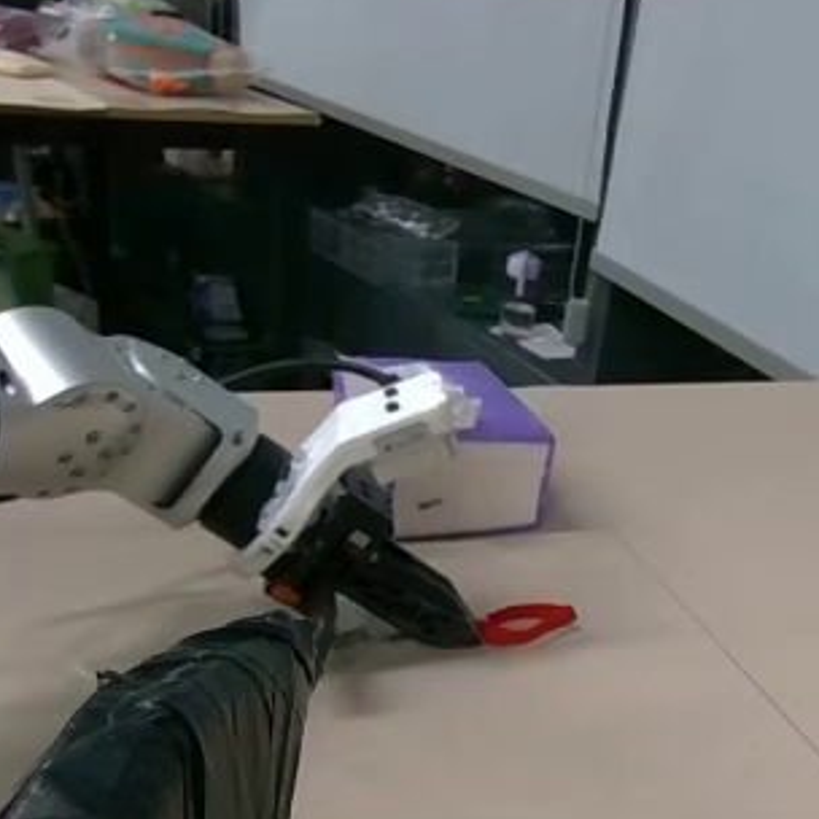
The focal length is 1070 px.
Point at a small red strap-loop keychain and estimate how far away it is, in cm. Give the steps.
Pixel: (507, 629)
Endpoints: (483, 626), (569, 626)
Size in pixels = 569 - 483 = 86 px
Real size ≈ 4.2 cm
Depth = focal length × real size / size in pixels = 1070 × 4.2 / 86 = 52.3 cm
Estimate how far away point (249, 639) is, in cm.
9.3
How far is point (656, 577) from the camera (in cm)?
57.8
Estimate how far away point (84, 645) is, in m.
0.448
